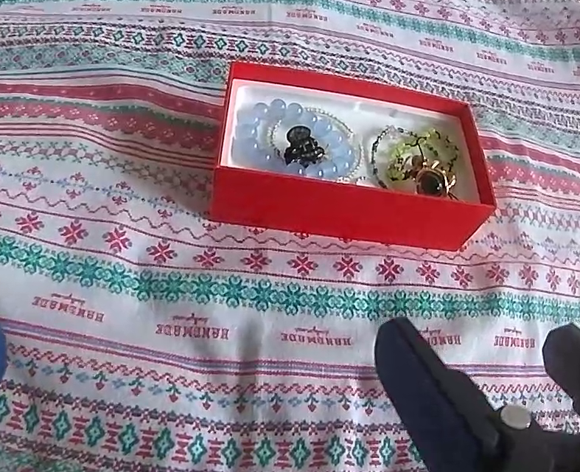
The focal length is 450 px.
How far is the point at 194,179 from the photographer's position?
0.298 m

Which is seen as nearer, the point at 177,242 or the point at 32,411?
the point at 32,411

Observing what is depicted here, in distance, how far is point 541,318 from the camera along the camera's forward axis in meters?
0.287

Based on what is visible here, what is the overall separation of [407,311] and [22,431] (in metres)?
0.227

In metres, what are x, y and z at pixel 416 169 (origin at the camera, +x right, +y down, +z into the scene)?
(0.083, -0.041, 0.286)

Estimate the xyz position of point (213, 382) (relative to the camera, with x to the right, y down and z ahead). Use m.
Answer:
(-0.038, 0.079, 0.233)

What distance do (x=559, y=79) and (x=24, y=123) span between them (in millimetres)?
539

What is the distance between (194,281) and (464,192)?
182 mm

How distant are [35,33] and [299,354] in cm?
32.6

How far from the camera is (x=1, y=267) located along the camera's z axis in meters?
0.216

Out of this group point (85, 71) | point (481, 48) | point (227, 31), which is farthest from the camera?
point (481, 48)

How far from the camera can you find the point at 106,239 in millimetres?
248

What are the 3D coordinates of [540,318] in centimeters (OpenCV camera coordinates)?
(18.2, 6.1, 28.7)

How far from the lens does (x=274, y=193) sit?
0.840ft

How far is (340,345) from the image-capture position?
0.254 meters

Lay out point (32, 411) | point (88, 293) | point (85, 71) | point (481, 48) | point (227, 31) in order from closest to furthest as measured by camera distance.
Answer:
1. point (32, 411)
2. point (88, 293)
3. point (85, 71)
4. point (227, 31)
5. point (481, 48)

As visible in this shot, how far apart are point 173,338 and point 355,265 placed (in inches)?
4.63

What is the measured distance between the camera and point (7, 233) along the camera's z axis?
225 millimetres

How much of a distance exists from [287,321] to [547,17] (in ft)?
1.592

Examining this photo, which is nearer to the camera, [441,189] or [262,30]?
[441,189]

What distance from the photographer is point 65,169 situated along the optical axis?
0.256 metres

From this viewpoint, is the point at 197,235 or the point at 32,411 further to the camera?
the point at 197,235

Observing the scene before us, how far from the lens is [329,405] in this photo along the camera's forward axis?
231 mm
